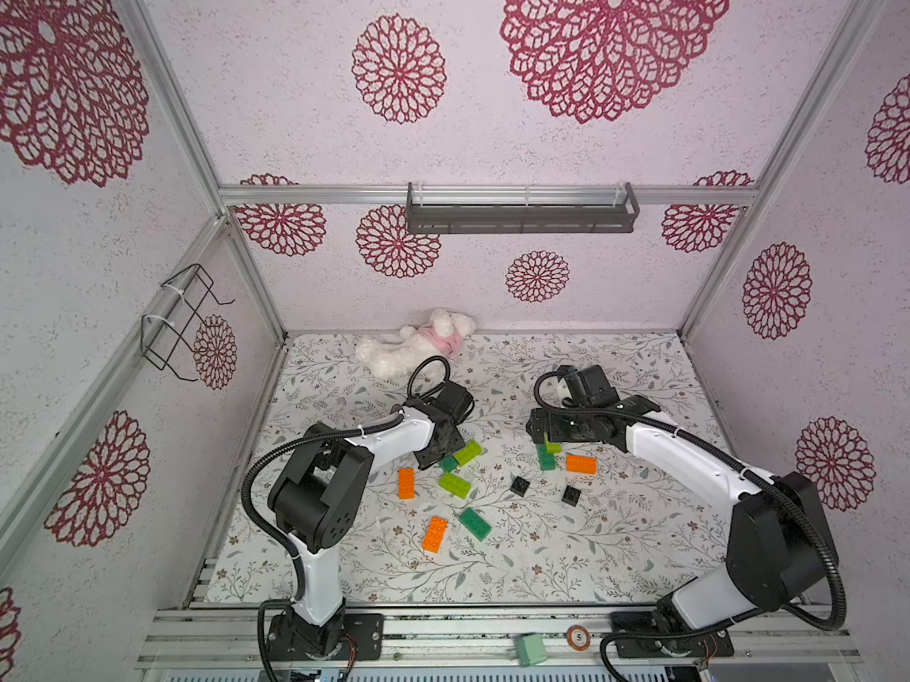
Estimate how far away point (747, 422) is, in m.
0.984
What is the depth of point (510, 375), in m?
1.148
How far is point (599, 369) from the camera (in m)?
0.694
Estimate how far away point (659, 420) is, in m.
0.597
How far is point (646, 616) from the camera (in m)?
0.769
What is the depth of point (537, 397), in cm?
73.8
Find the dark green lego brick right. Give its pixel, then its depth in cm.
(547, 459), 96.7 cm
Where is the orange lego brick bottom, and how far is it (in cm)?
(433, 540), 85.1 cm
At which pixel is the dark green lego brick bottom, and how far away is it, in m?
(474, 524), 0.871 m
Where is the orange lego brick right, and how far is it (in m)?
(576, 464), 0.959 m
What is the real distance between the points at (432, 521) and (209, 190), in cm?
84.2
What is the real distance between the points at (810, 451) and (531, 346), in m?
0.658
